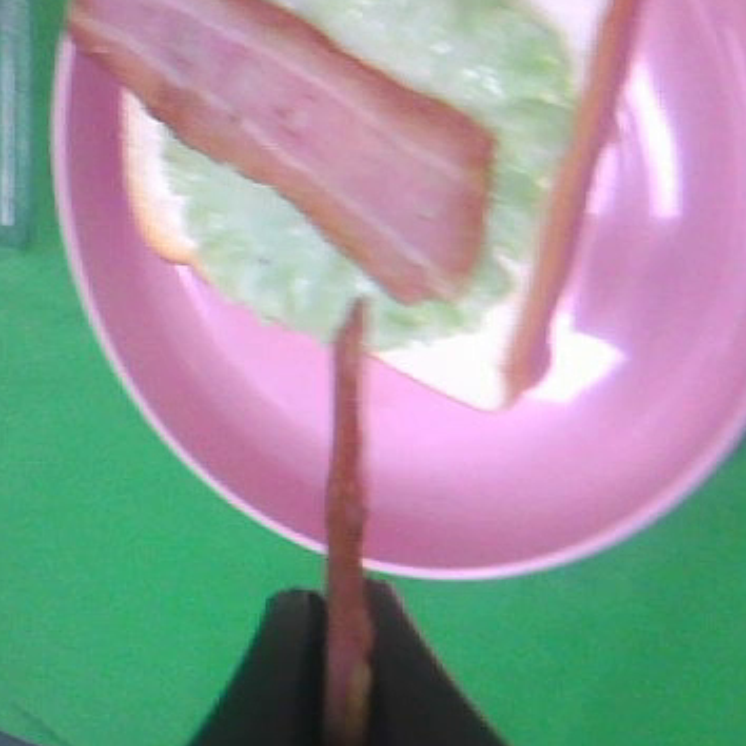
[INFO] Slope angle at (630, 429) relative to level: 32 deg
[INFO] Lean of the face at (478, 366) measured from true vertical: 82 deg
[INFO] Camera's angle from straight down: 28 deg
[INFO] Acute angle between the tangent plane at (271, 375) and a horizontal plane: 10 deg
